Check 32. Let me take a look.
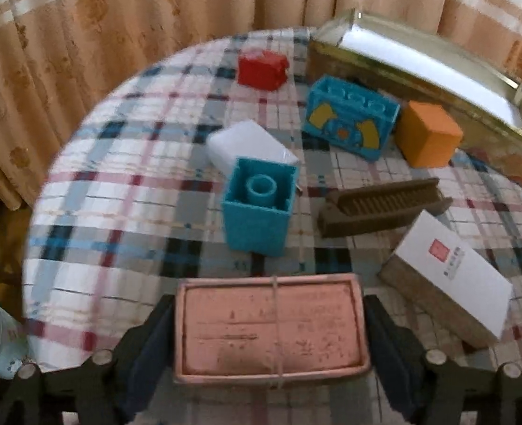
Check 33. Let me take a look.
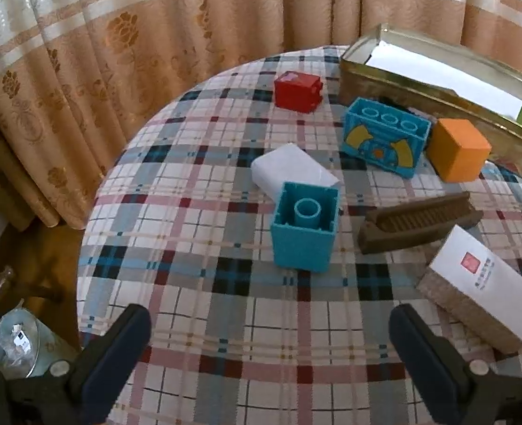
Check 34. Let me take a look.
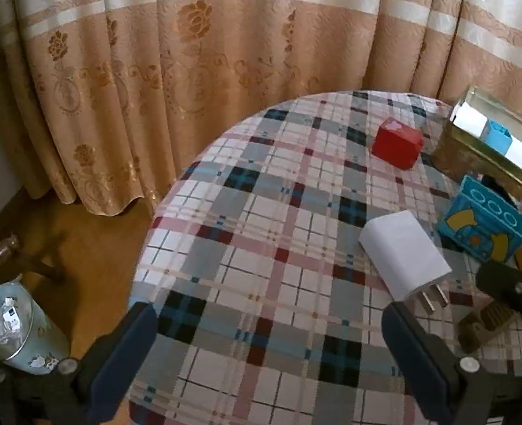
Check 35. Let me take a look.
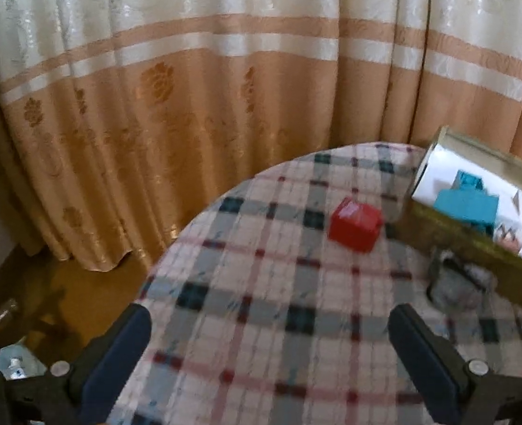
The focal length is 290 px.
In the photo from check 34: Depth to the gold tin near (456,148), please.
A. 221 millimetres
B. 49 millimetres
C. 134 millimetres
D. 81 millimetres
A
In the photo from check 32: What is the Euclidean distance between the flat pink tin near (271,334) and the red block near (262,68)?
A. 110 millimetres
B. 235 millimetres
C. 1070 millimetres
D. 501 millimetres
B
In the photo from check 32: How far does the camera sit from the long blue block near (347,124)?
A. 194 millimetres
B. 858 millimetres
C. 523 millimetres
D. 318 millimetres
A
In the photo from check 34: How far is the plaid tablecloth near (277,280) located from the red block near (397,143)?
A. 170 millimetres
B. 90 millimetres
A
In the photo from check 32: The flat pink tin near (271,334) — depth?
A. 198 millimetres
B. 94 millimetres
B
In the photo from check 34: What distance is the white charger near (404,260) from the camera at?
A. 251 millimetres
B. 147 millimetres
B
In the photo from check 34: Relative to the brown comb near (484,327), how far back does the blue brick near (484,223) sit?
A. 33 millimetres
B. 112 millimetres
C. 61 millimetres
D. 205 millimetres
A
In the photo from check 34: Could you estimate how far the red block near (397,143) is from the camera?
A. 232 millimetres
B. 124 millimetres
A
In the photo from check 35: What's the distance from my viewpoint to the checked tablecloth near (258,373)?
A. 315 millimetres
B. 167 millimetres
B
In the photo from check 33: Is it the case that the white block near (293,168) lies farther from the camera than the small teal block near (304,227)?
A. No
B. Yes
B
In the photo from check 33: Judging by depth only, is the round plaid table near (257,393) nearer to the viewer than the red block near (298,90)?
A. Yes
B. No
A
